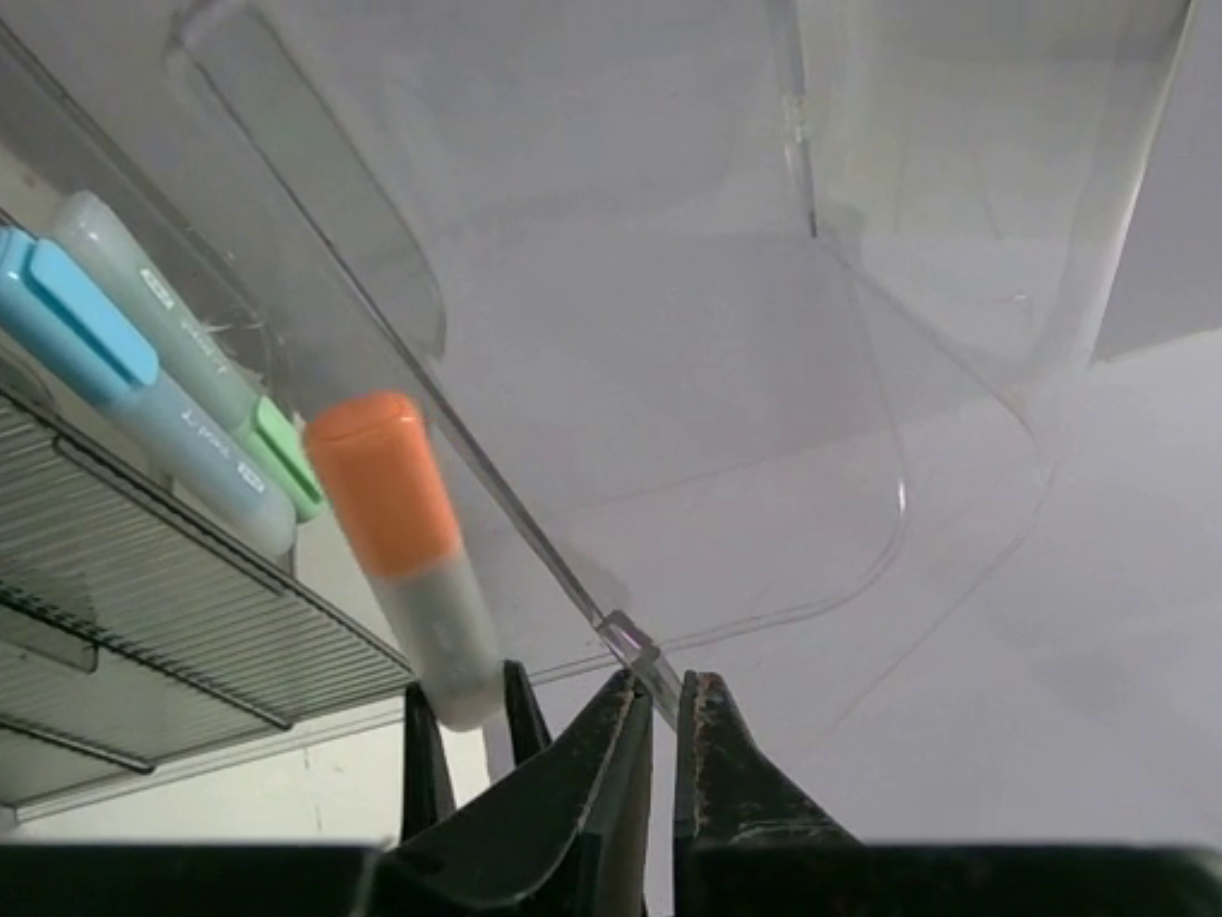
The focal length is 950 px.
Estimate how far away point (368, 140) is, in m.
0.311
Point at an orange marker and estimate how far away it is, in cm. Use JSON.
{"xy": [368, 445], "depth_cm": 20.2}
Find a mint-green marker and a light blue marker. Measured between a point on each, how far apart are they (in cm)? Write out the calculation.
Mint-green marker: at (85, 226), depth ≈ 24.4 cm
Light blue marker: at (22, 277), depth ≈ 21.4 cm
Offset across the image ≈ 2.4 cm
Depth offset = 24.4 − 21.4 = 3.0 cm
Distance = √(offset across the image² + depth offset²) = √(2.4² + 3.0²) = 3.8 cm
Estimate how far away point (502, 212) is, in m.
0.344
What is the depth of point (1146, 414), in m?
0.832
